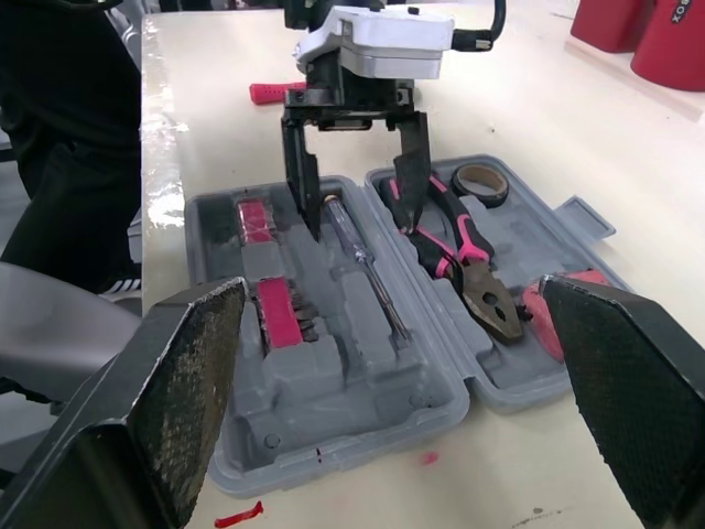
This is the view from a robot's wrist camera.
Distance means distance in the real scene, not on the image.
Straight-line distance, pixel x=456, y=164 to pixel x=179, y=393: 31 cm.
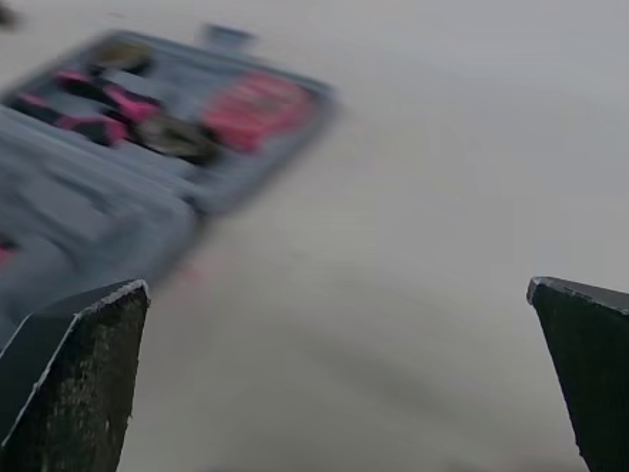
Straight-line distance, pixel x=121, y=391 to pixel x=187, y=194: 19 cm.
